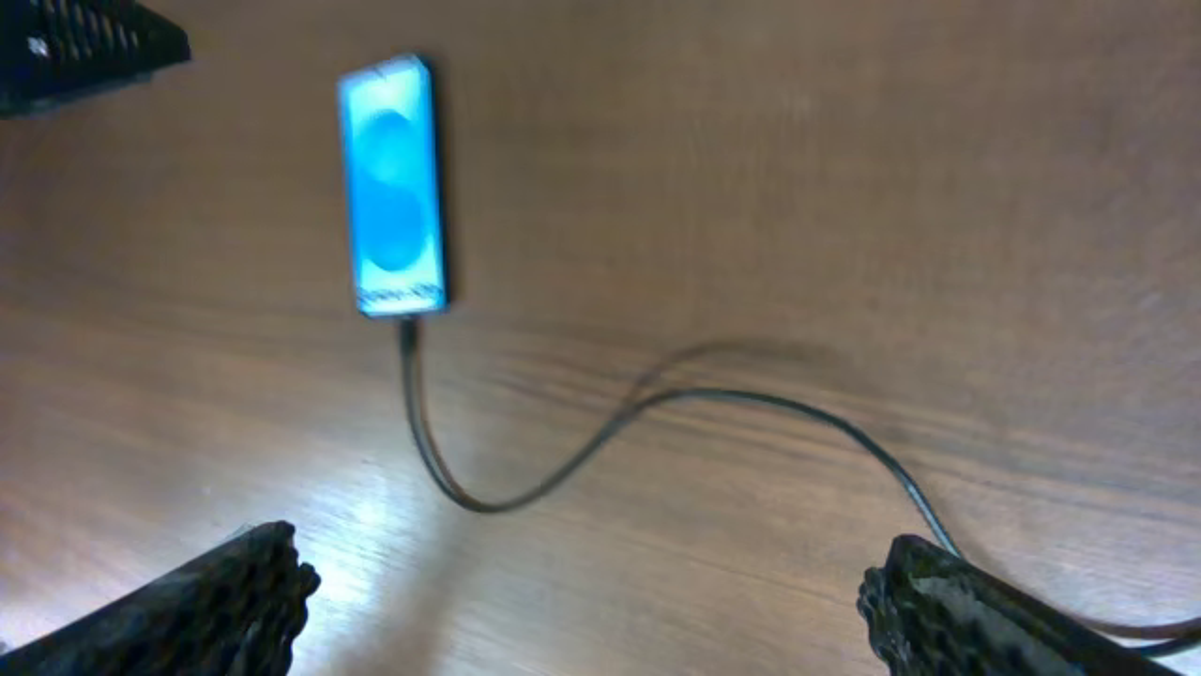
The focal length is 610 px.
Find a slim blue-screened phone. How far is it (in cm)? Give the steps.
Location: (385, 92)
Edges: (384, 64), (402, 315)
Span in the image = sqrt((402 - 384)^2 + (315 - 64)^2) = 252 px
Real span ≈ 16.3 cm
Depth = focal length * real span / span in the image = 610 * 16.3 / 252 = 39.5 cm
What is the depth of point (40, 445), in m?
0.622
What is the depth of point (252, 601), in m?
0.082
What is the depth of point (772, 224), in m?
0.303
